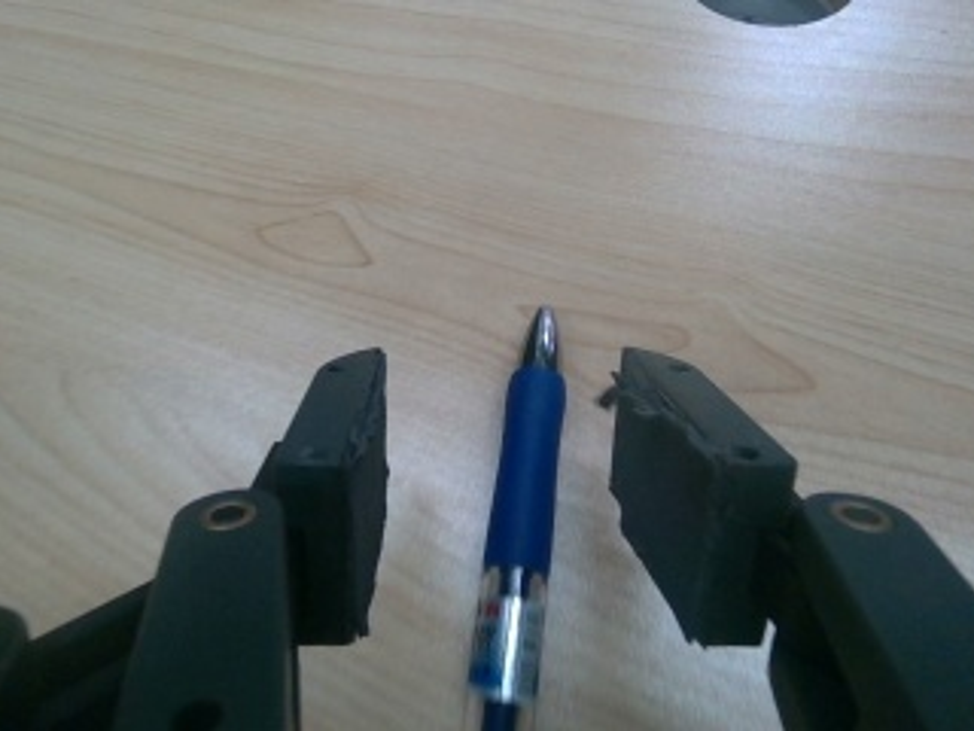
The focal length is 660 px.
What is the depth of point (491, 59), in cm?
18.8
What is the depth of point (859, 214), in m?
0.153
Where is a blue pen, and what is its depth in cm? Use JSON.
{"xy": [506, 619], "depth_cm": 11.1}
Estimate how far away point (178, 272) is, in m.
0.162
